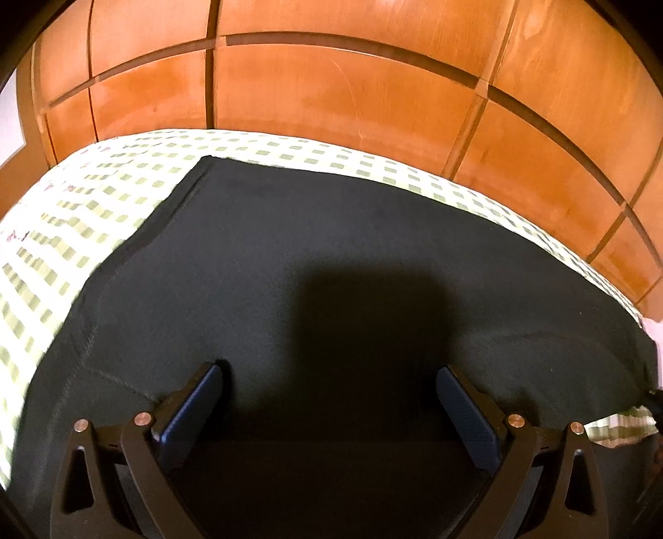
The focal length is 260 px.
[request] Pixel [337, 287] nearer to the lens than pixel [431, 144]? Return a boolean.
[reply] True
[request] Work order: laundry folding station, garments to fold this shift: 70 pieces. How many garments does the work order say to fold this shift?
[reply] The work order says to fold 70 pieces.
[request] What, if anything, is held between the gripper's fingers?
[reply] Nothing is held between the fingers, which are open.
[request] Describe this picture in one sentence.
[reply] A piece of black fabric lies spread over a white and green checked cloth, with orange-brown wooden panels behind it and two dark gripper fingers in front.
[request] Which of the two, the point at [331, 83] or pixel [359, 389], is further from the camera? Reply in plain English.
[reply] I think the point at [331, 83].
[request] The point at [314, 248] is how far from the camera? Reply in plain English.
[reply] That's 16.6 cm.
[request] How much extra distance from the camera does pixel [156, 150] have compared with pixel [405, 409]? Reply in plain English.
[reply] Roughly 13.4 cm.
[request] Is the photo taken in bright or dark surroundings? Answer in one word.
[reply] Bright
